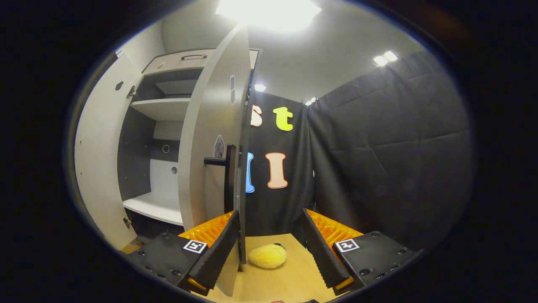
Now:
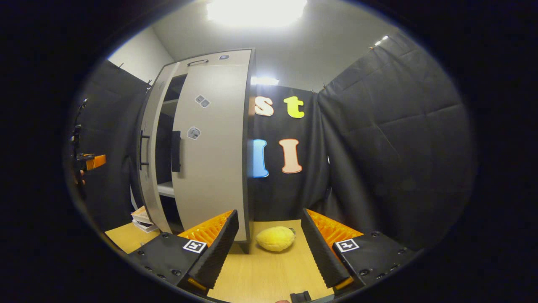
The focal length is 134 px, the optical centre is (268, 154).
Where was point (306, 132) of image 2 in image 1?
[293, 146]
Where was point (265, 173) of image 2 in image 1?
[251, 189]
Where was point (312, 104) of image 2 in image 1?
[300, 117]
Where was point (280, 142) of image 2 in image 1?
[267, 156]
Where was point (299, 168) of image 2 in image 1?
[285, 183]
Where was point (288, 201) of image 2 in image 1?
[272, 216]
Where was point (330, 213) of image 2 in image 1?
hidden
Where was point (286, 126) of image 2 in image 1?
[273, 139]
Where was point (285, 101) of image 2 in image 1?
[274, 111]
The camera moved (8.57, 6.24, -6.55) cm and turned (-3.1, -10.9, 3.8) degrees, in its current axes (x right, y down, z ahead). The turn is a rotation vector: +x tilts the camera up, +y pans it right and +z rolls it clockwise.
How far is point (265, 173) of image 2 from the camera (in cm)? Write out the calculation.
Same point in image 1: (251, 189)
Lens distortion: too large to triangulate
Depth by eye: about 96.8 cm
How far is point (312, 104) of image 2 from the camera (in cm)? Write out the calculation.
Same point in image 1: (300, 117)
Lens distortion: too large to triangulate
Depth by eye: about 123.4 cm
